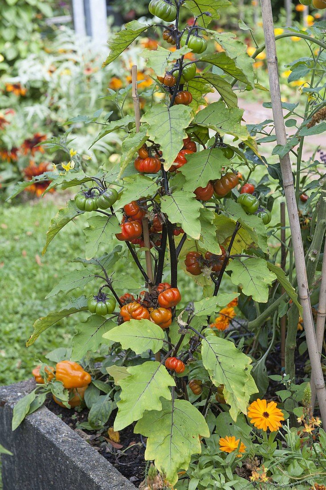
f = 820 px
The estimated depth of the tomato-like fruit located at (134, 312) from the camera is 1.44 m.
Seen from the camera, of the large green leaf located at (173, 436) and the bamboo stake located at (283, 290) the further one is the bamboo stake.
Of the pair the surface at (207, 2) and the surface at (290, 412), the one farther out is the surface at (290, 412).
The distance between the lens and the cluster of red fruit located at (151, 305) is 1.47 m.
From the lens, the surface at (178, 206) is about 1.35 m away.
